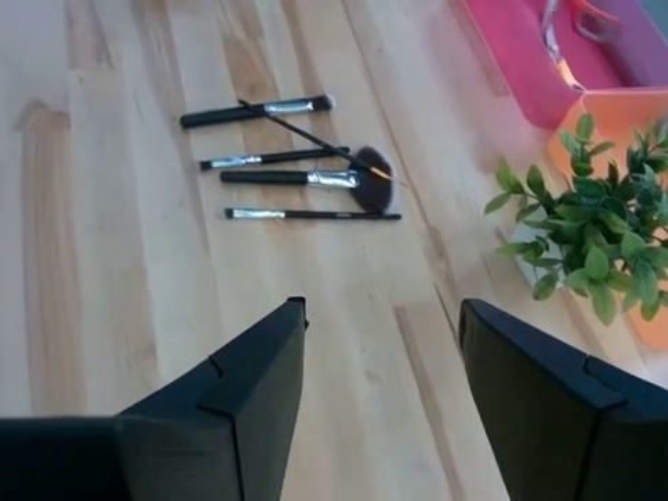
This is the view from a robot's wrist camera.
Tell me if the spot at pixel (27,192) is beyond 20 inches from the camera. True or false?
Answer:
false
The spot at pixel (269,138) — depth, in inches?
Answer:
It's 16 inches away.
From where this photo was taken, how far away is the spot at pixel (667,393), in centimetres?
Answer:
Maybe 6 centimetres.
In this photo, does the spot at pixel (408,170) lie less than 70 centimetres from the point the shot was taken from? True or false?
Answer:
true
